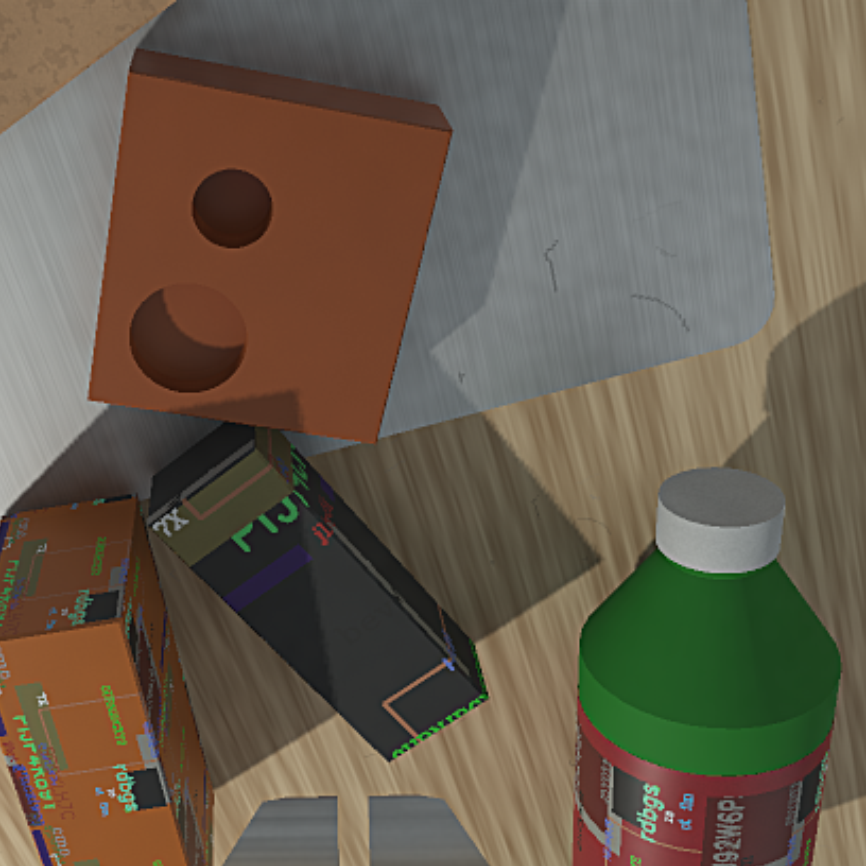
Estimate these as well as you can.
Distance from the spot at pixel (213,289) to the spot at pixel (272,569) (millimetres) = 73mm
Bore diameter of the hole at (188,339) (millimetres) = 27mm
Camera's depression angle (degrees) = 62°
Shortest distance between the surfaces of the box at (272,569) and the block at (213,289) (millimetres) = 4mm
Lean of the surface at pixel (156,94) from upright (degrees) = 90°
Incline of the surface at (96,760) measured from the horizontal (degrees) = 0°
